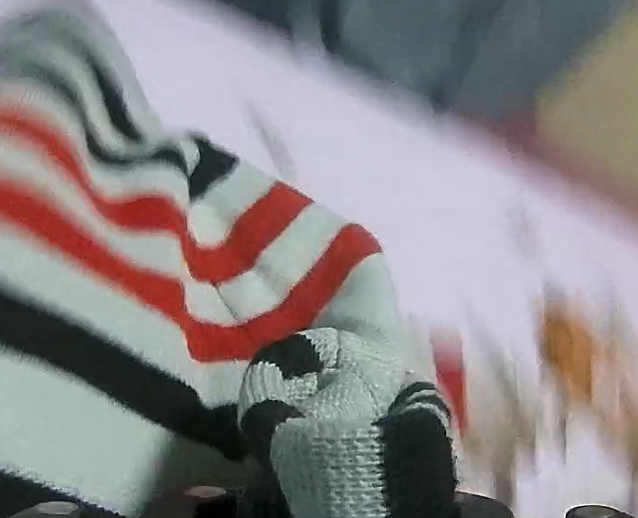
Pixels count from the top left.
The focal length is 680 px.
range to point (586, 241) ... 24.1 inches
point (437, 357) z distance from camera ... 14.5 inches
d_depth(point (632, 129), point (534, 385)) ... 52.1 inches
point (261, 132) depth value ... 16.9 inches
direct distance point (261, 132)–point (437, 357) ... 7.0 inches
